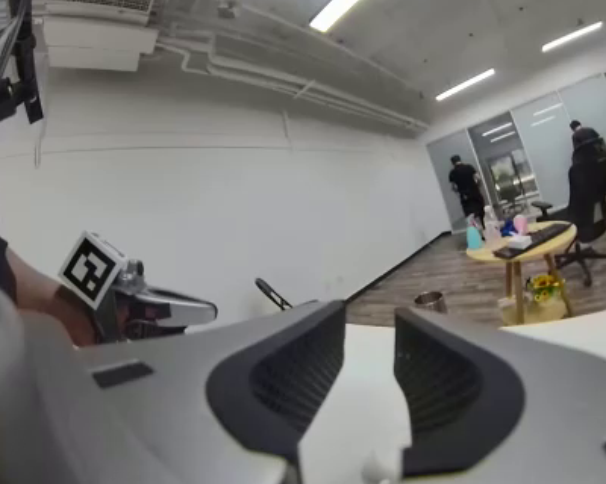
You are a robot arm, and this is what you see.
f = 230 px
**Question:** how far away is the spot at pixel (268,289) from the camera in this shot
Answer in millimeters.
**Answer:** 2208

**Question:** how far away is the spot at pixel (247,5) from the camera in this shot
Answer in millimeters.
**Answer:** 1331

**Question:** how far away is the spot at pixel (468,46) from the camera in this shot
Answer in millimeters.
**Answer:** 2622

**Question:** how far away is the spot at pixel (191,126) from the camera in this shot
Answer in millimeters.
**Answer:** 2280

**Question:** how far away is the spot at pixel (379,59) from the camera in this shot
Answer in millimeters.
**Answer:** 3163

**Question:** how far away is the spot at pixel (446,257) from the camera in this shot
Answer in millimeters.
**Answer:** 3324

